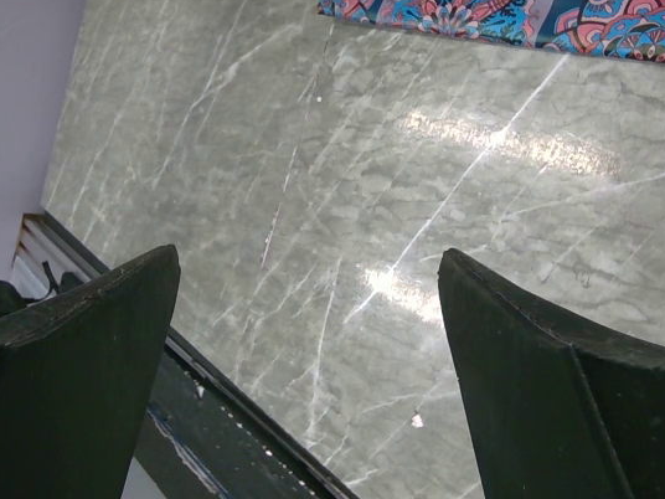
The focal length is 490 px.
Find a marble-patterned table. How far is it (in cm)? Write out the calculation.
Position in the image: (412, 214)
Opposite edges: (315, 456), (439, 38)
Apparent size = √((439 − 315)² + (456 − 38)²) = 436 px
Physical size ≈ 31.0 cm
Distance from the camera = focal length × physical size ÷ apparent size = 490 × 31.0 ÷ 436 = 34.8 cm
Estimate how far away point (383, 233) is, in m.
0.339
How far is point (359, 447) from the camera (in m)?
0.334
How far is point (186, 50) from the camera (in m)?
0.523
